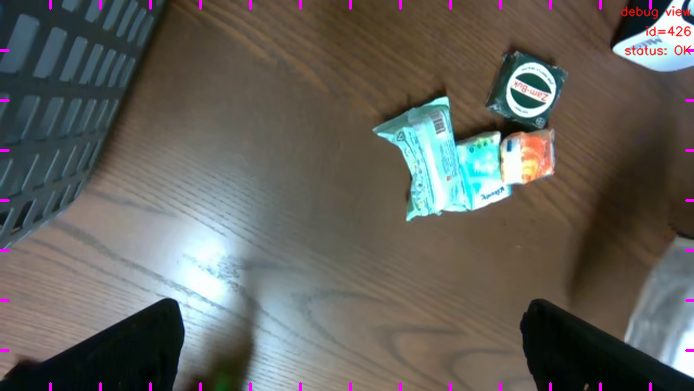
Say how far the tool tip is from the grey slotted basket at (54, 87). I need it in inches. 8.7 in.
